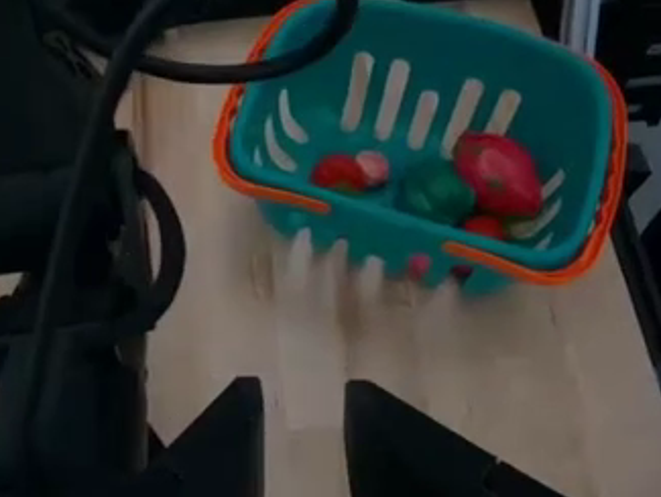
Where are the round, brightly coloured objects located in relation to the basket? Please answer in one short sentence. The round, brightly coloured objects are inside the basket.
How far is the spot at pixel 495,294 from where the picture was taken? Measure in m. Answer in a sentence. Along the camera's viewing axis, the spot at pixel 495,294 is 0.48m out.
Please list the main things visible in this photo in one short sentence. The photo shows a basket with handles, several toy-like food items, a wooden surface, black cables and the dark jaws of a gripper.
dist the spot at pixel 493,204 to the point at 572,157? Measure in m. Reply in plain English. Straight-line distance, the spot at pixel 493,204 to the point at 572,157: 0.06m.
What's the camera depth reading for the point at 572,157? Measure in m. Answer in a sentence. In camera coordinates, the point at 572,157 has a depth of 0.45m.
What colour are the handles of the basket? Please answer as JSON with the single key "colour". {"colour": "orange"}
